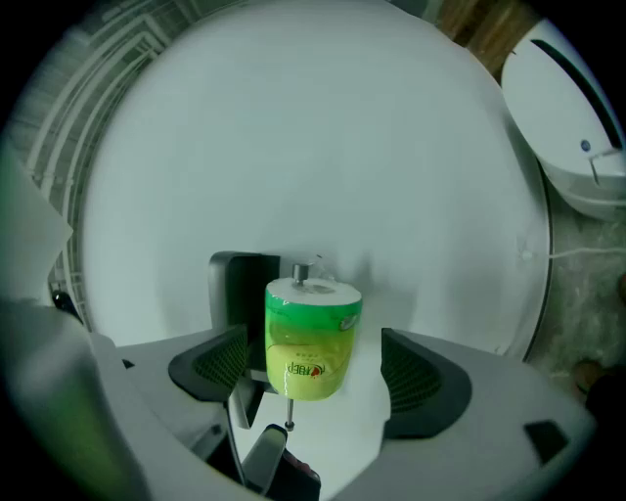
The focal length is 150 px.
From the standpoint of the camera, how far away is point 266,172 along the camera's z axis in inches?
8.28

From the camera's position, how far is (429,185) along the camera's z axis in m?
0.193

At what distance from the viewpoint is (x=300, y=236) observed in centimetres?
21.2

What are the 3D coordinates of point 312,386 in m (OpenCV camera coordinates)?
(0.000, 0.116, 0.099)

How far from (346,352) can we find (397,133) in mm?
318

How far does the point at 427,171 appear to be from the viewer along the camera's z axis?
7.55 inches

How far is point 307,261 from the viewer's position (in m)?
0.213

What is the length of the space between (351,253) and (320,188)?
106 mm

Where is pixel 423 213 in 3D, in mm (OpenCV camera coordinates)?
(173, -57, 197)

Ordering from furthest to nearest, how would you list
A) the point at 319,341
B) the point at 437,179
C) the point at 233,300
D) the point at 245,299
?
the point at 437,179
the point at 245,299
the point at 233,300
the point at 319,341

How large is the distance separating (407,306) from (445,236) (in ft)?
0.436

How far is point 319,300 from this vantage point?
10.7 cm

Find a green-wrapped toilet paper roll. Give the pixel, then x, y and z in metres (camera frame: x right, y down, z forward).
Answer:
(311, 339), at (-0.001, 0.065, 0.099)

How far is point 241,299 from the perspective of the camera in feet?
0.474

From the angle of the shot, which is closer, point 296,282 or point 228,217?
point 296,282

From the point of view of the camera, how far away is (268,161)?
20.9 cm

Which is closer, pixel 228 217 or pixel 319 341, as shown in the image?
pixel 319 341

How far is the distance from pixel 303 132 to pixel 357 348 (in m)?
0.365
